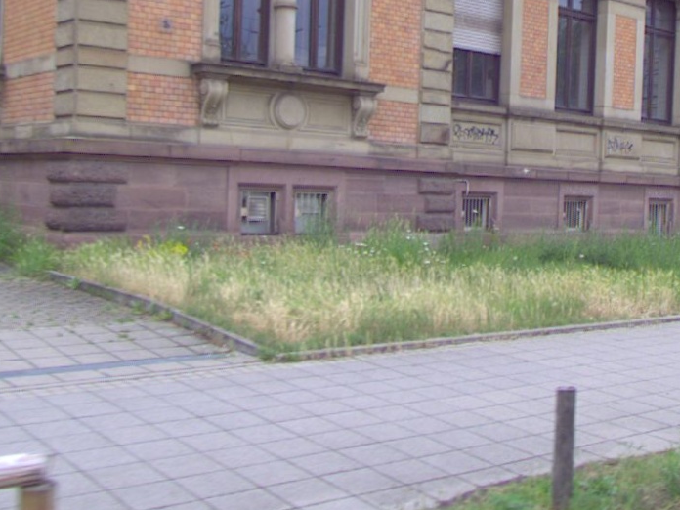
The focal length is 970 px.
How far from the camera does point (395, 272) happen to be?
35.7ft

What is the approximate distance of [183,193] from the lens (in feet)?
41.2

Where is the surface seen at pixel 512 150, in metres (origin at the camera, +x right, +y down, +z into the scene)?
(3.09, -1.79, 17.05)

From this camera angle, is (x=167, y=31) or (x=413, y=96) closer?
(x=167, y=31)

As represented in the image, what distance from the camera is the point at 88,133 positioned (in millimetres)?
11803

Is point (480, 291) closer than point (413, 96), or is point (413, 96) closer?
point (480, 291)

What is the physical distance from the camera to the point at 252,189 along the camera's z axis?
43.3ft

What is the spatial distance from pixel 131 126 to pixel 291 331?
211 inches

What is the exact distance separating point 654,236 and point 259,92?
6.11 m

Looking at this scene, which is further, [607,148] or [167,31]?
[607,148]

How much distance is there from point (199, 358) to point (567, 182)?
12035 millimetres

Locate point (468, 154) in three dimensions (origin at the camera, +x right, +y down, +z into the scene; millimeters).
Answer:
(2214, -1641, 16434)

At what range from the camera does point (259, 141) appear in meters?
13.1

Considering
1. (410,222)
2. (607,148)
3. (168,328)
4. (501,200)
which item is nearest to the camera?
(168,328)

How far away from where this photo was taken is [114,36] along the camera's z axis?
11.9m

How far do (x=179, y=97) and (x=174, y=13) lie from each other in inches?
40.2

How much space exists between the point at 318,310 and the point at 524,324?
77.7 inches

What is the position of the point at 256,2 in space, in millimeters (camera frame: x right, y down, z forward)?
(-1170, -3452, 13801)

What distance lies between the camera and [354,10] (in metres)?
14.0

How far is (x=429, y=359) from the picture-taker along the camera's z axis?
7.41 meters

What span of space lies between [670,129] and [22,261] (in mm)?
13562

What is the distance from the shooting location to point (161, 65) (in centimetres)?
1234

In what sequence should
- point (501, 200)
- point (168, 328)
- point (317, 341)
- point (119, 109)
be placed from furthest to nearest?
point (501, 200)
point (119, 109)
point (168, 328)
point (317, 341)
